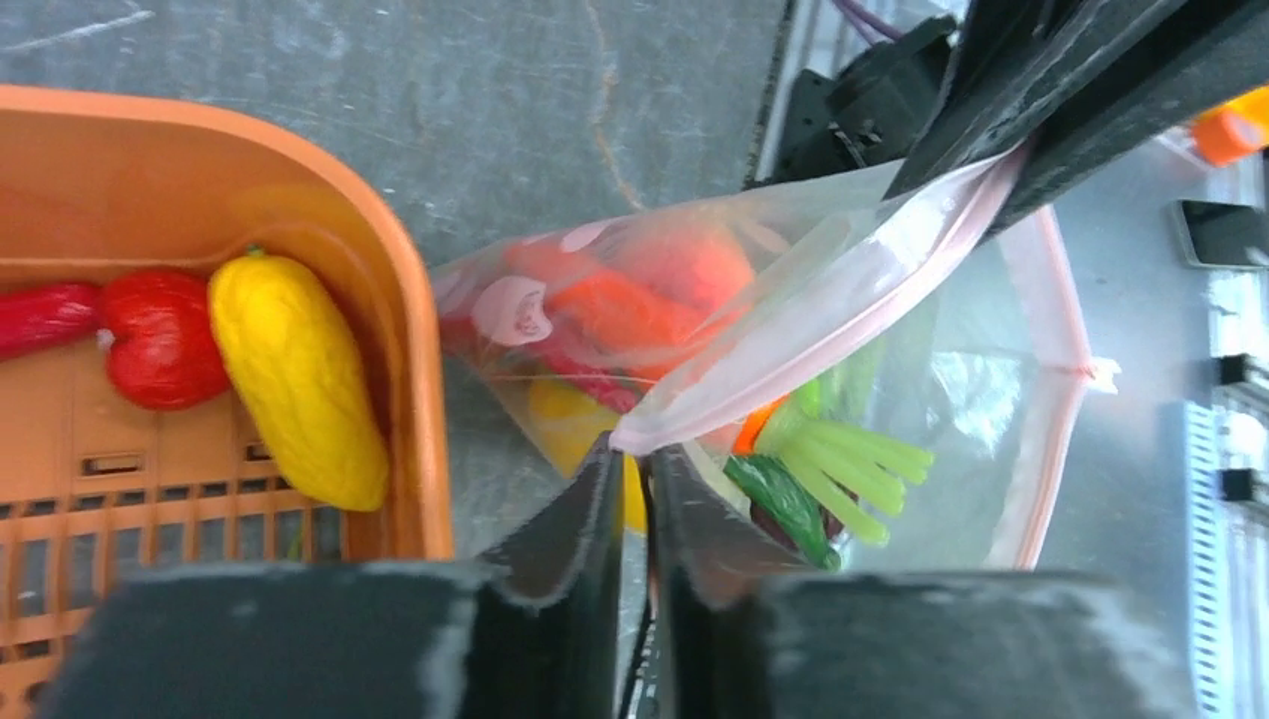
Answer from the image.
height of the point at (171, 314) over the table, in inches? 3.2 in
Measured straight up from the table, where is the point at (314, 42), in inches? 0.0 in
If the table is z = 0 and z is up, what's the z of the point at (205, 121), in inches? 6.7 in
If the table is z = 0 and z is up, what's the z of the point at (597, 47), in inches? 0.0 in
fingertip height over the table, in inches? 9.3 in
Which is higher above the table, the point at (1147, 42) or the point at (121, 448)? the point at (1147, 42)
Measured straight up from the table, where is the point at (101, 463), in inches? 0.7 in
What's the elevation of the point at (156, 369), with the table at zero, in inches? 3.0 in
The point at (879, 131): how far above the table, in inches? 4.4 in
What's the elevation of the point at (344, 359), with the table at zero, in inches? 3.3 in
